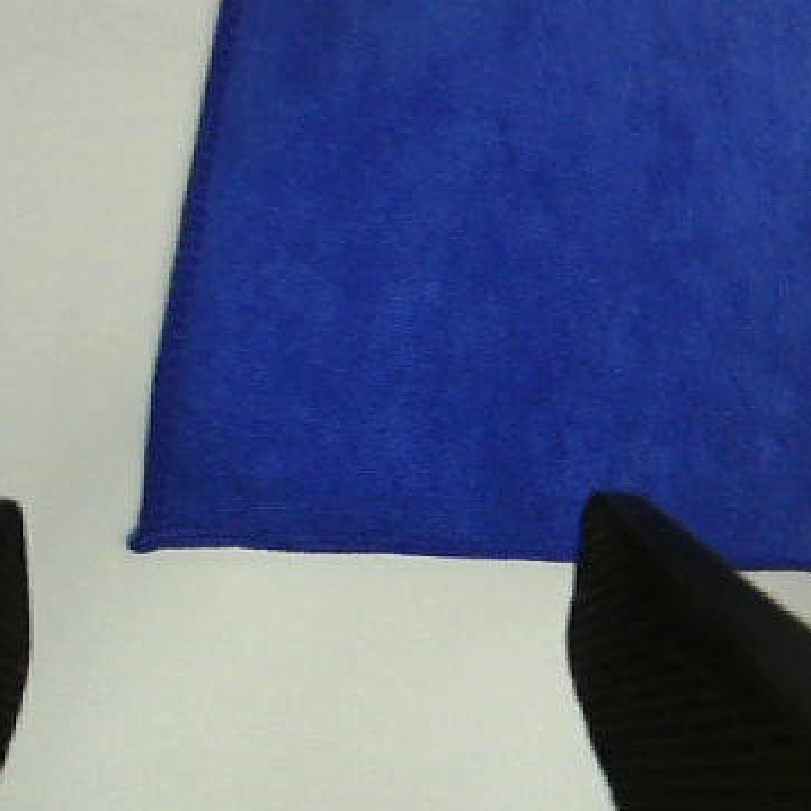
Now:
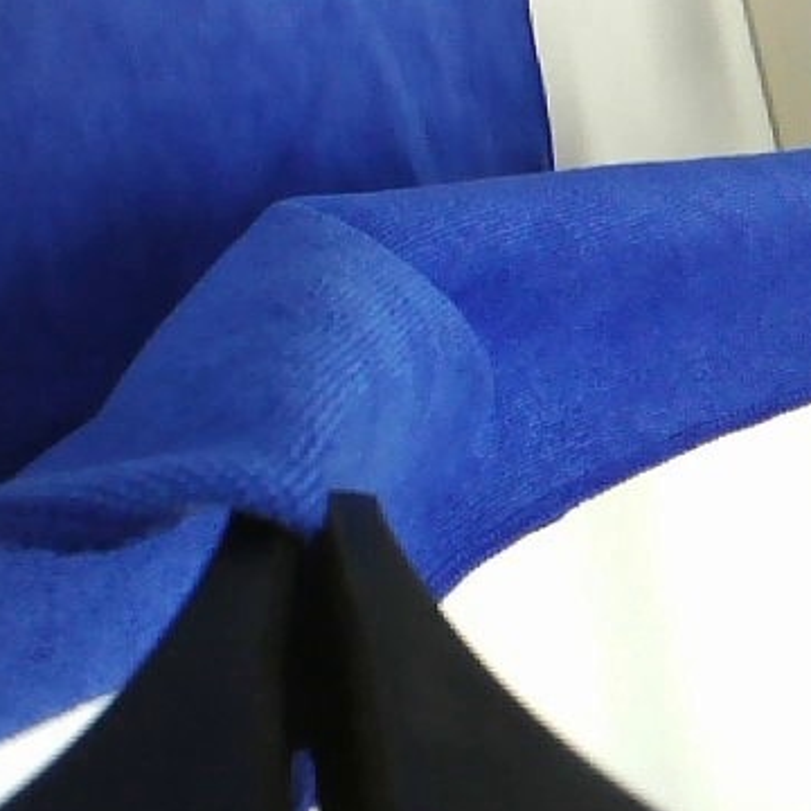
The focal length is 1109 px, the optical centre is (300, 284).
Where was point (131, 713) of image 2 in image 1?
on the gripper
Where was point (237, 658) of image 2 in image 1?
on the gripper
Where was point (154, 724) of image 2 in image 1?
on the gripper
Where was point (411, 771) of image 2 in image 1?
on the gripper
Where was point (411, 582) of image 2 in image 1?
on the gripper
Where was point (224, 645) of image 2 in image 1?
on the gripper
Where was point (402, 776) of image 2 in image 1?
on the gripper
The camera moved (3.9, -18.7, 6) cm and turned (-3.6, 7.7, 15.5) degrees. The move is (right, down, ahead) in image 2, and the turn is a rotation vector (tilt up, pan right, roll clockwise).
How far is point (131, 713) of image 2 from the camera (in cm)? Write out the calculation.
In image 1: it moves with the camera, so can't triangulate
Depth by eye ~ 7.7 cm
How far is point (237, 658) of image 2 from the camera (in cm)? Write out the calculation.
In image 1: it moves with the camera, so can't triangulate
Depth by eye ~ 8.4 cm
